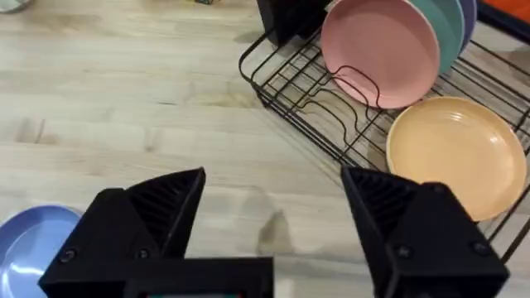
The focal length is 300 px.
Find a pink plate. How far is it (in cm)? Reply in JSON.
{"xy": [379, 40], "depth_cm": 42.2}
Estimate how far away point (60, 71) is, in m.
0.56
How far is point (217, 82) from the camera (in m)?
0.53
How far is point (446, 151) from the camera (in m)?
0.43
